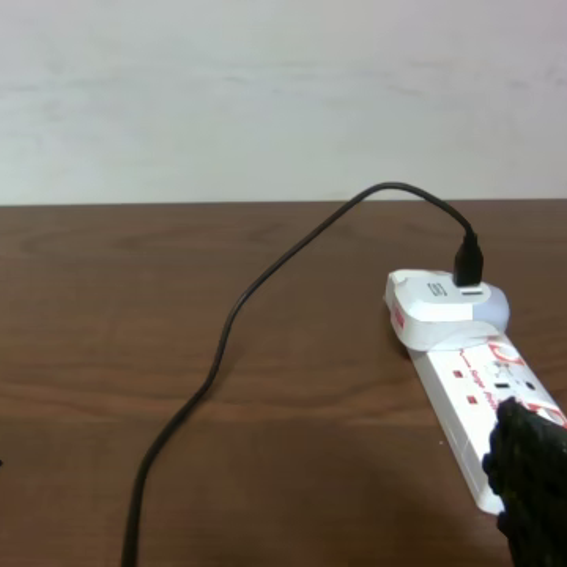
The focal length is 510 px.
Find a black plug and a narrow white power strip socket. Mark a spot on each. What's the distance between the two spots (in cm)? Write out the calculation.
Black plug: at (468, 262), depth ≈ 32.8 cm
Narrow white power strip socket: at (448, 320), depth ≈ 32.2 cm
Gap in the image plane ≈ 4.0 cm
Depth gap = 32.8 − 32.2 = 0.6 cm
Straight-line distance = √(gap in the image plane² + depth gap²) = √(4.0² + 0.6²) = 4.0 cm
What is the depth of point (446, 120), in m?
0.552
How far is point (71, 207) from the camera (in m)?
0.620
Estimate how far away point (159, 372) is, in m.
0.364
